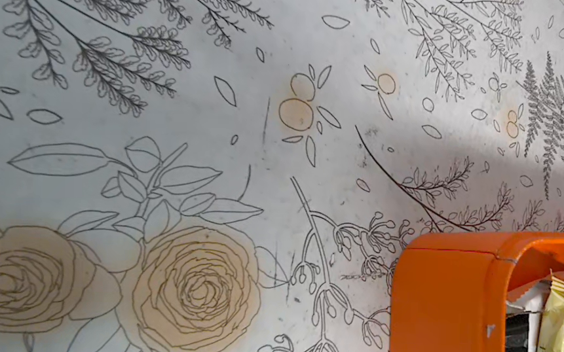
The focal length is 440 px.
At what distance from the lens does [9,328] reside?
13.8 cm

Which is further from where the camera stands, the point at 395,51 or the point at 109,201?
the point at 395,51

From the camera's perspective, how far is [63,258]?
0.470 ft

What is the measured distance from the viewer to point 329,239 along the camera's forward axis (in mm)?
171

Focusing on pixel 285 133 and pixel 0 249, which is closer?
pixel 0 249

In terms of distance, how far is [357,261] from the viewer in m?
0.17

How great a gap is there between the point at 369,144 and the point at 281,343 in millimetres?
80

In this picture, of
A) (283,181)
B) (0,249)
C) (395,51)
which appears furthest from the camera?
(395,51)

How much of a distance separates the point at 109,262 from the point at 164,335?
26 mm

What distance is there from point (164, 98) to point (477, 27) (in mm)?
147

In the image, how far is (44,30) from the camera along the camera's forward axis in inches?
5.81

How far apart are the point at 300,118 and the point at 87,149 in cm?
6.5

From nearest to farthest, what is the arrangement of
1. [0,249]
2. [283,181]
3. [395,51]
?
[0,249] < [283,181] < [395,51]

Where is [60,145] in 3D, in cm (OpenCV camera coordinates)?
(-5.6, -0.7, 14.6)

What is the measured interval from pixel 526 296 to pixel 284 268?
10.6 cm

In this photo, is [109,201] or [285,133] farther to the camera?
[285,133]

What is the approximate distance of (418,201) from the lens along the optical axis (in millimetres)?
187

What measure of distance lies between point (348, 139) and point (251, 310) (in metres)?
0.07

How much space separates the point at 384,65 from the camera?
0.612 feet

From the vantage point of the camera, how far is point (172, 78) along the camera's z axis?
0.516 ft

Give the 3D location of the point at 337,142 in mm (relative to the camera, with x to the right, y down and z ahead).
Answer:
(22, -12, 176)

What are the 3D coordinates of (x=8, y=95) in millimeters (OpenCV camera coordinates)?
(-66, -18, 144)

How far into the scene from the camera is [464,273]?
13.9 cm
